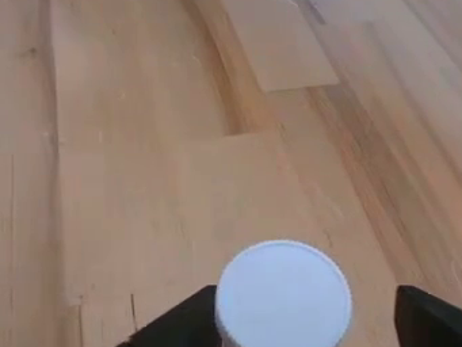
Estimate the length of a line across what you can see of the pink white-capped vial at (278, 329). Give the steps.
True size ≈ 2.3 cm
Edge pixels: (222, 336), (350, 321)
Apparent size = sqrt((350 - 222)^2 + (336 - 321)^2) = 129 px
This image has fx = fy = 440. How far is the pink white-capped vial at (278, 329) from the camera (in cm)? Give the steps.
Distance from the camera = focal length * true size / apparent size = 440 * 2.3 / 129 = 7.8 cm
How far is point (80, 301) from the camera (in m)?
0.144
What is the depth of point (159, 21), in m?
0.236
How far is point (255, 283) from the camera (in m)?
0.083
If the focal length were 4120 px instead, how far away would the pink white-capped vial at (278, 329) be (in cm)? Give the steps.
Distance from the camera = focal length * true size / apparent size = 4120 * 2.3 / 129 = 73.5 cm
